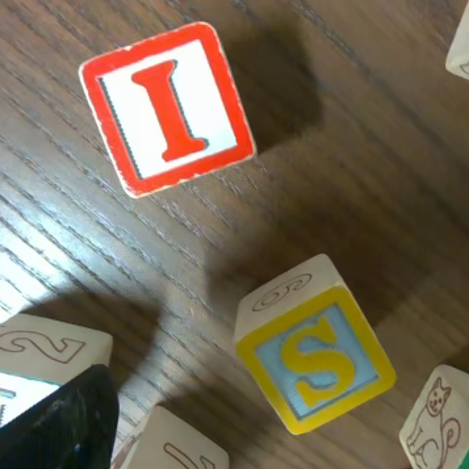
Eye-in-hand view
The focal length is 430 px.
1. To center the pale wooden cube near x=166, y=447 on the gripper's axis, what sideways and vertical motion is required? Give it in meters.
left 0.033 m, down 0.033 m
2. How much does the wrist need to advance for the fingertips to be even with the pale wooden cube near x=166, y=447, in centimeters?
approximately 1.2 cm
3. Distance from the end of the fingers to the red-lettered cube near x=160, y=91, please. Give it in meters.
approximately 0.070 m
